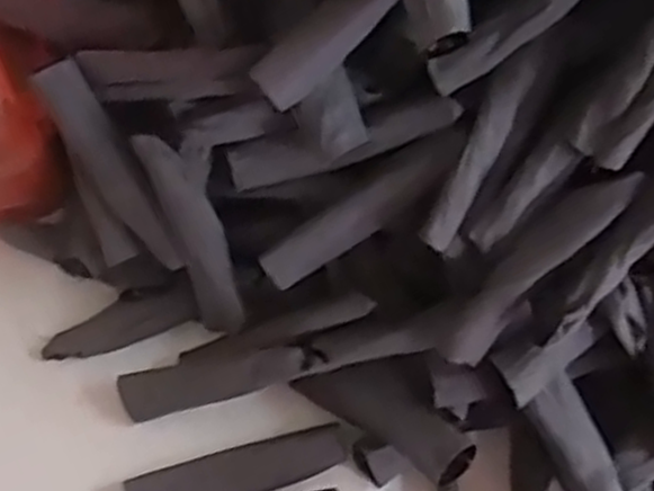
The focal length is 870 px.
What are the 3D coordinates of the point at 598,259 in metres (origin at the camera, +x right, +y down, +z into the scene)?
(0.153, 0.008, 0.502)

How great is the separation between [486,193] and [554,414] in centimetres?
14.7

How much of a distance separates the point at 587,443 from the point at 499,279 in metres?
0.125

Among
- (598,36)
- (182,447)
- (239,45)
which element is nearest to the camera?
(598,36)

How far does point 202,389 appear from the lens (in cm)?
58.7

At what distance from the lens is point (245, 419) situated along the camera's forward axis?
60.0 cm

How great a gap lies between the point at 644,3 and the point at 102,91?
1.061 ft

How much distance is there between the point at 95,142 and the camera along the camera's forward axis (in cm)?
55.4

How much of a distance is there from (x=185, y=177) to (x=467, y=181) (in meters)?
0.175

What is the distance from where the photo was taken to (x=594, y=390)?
63.2cm

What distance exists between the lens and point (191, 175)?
569mm

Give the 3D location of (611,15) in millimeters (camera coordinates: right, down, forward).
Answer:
(150, -121, 470)

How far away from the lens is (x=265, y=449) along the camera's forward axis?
0.592m

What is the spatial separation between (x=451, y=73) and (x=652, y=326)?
7.52 inches

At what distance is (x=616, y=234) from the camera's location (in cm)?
50.4

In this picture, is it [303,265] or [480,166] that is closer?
[480,166]

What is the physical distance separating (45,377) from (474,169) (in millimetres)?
336

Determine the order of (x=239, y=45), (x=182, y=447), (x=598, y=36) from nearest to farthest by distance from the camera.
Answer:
(x=598, y=36) → (x=239, y=45) → (x=182, y=447)

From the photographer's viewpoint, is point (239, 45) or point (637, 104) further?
point (239, 45)

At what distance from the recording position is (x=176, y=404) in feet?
1.937

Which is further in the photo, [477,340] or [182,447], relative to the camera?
[182,447]

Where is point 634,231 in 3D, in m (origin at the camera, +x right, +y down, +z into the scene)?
(0.171, -0.008, 0.495)

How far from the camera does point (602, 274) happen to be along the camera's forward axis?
1.619 ft
